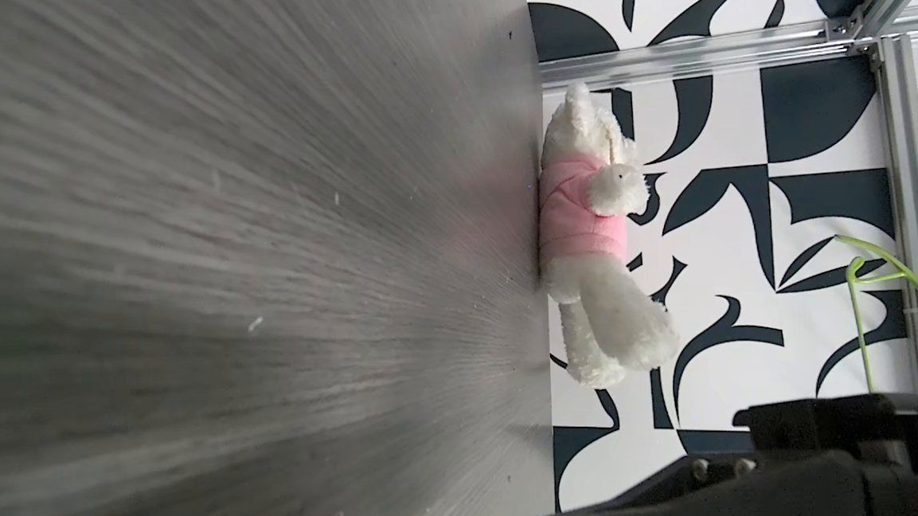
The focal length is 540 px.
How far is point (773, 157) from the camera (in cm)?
68.8
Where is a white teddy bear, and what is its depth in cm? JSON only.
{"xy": [617, 327], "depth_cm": 48.5}
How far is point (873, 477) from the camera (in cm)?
12.9
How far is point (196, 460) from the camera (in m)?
0.08
